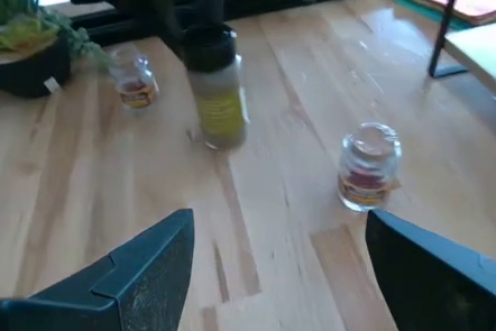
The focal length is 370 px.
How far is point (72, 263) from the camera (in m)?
0.28
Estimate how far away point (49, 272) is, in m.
0.27
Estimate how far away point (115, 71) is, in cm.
36.6
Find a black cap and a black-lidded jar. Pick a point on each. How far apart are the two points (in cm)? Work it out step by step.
Black cap: pixel (210, 38), depth ≈ 28.4 cm
Black-lidded jar: pixel (212, 61), depth ≈ 28.2 cm
Gap in the image plane ≈ 1.8 cm
Depth gap = 28.4 − 28.2 = 0.2 cm
Total distance = √(gap in the image plane² + depth gap²) = √(1.8² + 0.2²) = 1.8 cm
